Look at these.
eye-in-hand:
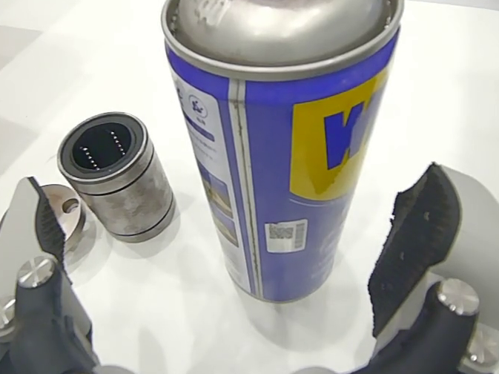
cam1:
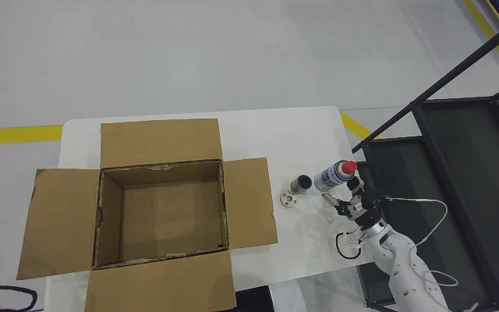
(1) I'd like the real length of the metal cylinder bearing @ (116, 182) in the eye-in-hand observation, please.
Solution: About 8.2cm.
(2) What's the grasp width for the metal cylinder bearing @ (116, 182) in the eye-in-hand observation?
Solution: It measures about 4.7cm.
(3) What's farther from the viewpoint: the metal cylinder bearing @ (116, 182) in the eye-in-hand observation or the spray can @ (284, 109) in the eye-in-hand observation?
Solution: That would be the metal cylinder bearing.
